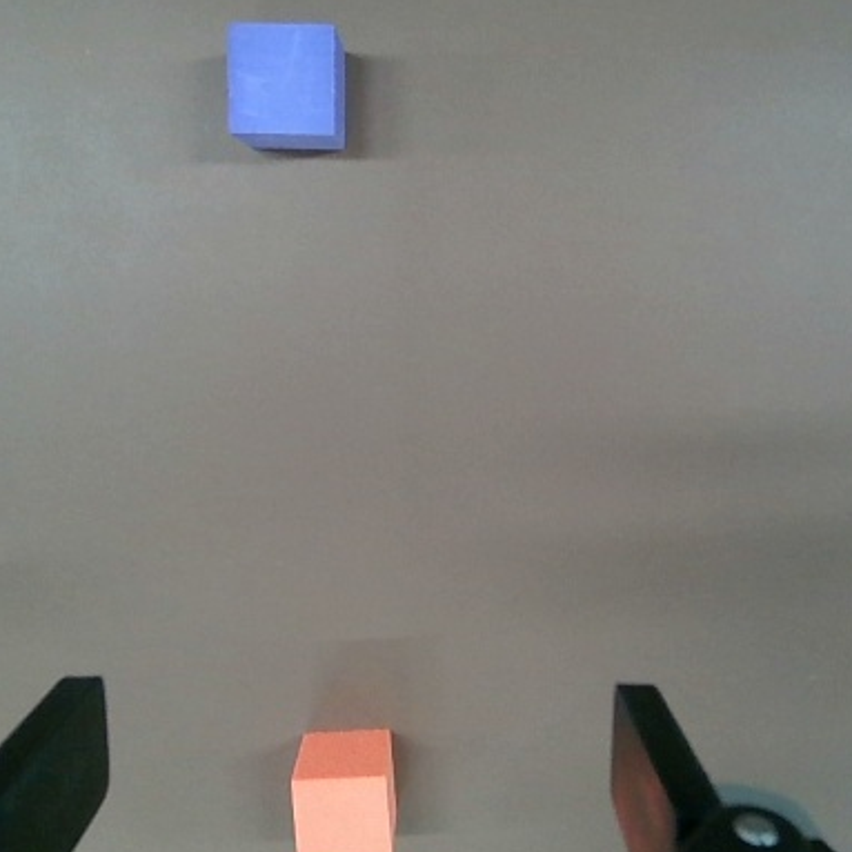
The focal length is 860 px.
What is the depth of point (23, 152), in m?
0.538
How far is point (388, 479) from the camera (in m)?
0.568
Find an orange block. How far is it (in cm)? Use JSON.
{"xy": [345, 799], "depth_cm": 54.1}
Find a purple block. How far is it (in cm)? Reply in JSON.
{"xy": [288, 85], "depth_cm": 47.5}
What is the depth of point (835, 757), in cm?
59.7
